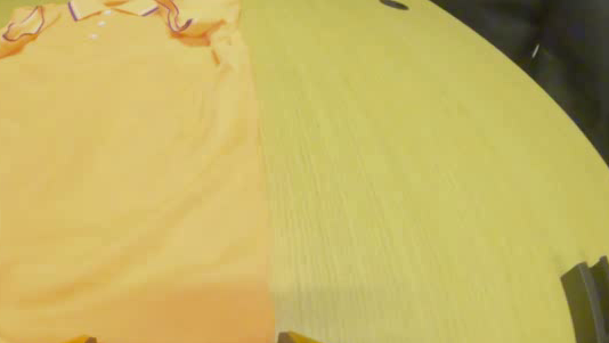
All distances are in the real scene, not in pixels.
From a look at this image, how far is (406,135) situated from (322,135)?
3.09 inches

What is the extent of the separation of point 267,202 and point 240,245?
3.9cm

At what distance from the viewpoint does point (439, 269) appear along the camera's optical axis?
0.21 metres

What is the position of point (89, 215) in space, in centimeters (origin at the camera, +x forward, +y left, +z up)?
(18.6, 12.6, -3.0)

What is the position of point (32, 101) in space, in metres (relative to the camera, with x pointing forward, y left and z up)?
(0.246, 0.230, 0.076)

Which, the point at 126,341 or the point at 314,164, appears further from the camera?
the point at 314,164

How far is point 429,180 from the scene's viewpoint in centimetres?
26.7

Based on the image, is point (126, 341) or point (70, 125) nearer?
point (126, 341)

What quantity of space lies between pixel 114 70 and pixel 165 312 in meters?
0.26

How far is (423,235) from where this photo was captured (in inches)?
9.01

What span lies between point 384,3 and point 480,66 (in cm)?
24.2

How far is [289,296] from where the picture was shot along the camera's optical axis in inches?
7.08

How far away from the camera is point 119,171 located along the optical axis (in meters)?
0.21

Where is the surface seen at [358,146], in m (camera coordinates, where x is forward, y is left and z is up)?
(0.278, -0.043, 0.022)

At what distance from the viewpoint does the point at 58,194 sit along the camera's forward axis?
19.0 cm

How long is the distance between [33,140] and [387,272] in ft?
0.88

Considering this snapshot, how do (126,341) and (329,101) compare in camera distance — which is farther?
(329,101)

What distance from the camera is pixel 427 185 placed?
0.26 meters

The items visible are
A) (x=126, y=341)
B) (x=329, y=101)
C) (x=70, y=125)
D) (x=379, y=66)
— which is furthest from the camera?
(x=379, y=66)

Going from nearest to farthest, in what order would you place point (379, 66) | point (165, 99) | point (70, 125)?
point (70, 125) → point (165, 99) → point (379, 66)

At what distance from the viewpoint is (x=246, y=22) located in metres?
0.42

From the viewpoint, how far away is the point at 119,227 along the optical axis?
185 millimetres

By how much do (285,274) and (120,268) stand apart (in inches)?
3.52
